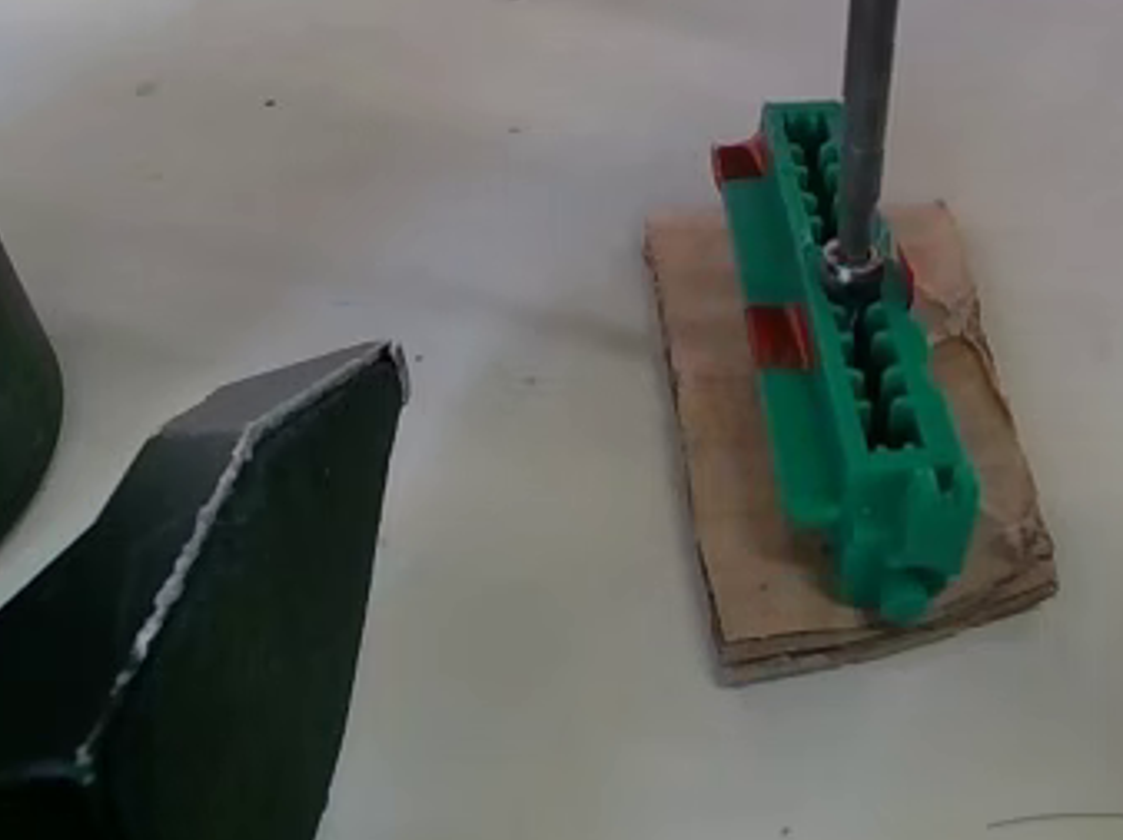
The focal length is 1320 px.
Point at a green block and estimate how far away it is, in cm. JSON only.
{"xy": [875, 476], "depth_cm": 9.3}
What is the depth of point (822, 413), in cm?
10.0
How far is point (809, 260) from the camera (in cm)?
10.7
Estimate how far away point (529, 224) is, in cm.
13.4
